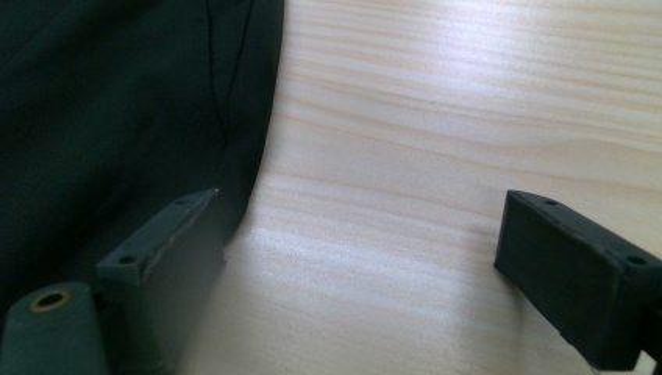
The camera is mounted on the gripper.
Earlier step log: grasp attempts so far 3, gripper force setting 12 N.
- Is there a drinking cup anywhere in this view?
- No, there isn't
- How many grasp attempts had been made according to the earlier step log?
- The log says 3 grasp attempts had been made.
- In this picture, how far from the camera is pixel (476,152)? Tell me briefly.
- Along the camera's viewing axis, pixel (476,152) is 11.9 cm out.
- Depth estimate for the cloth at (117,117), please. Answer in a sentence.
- The distance between the lens and the cloth at (117,117) is 11.6 cm.
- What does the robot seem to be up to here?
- Possibly handling the dark fabric
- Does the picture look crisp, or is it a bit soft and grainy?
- A bit soft and grainy
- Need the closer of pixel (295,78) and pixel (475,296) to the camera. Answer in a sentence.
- When pixel (295,78) and pixel (475,296) are compared by distance to the camera, the closer is pixel (475,296).
